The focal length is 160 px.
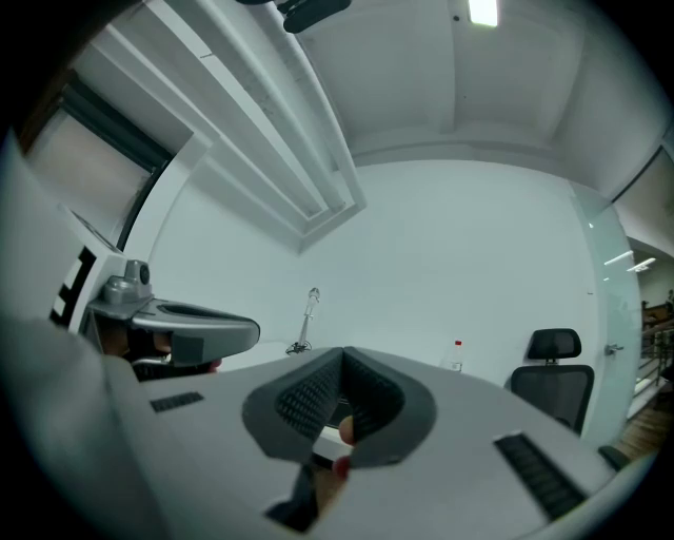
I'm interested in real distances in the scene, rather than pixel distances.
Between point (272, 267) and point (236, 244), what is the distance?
0.309 m

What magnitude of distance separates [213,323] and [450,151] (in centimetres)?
218.8

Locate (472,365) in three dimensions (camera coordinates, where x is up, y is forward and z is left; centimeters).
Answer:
(-52.7, 63.0, -72.2)

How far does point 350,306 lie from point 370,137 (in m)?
2.192

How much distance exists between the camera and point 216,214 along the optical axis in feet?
2.293

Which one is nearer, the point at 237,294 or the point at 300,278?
the point at 237,294

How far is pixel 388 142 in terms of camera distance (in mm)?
1628

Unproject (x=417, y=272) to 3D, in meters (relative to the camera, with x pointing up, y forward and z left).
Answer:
(-0.026, 0.919, -0.481)

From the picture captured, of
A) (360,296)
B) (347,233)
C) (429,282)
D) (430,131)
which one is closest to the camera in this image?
(429,282)

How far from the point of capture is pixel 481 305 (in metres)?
0.712

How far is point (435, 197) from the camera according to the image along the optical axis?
3.377 ft

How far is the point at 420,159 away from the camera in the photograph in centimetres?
119.7

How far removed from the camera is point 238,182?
797 mm

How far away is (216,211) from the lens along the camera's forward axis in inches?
27.44

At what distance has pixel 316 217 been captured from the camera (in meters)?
1.397

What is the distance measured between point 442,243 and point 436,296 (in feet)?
1.158

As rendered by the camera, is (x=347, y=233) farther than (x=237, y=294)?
Yes

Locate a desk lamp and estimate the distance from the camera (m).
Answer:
(306,321), 0.922 m
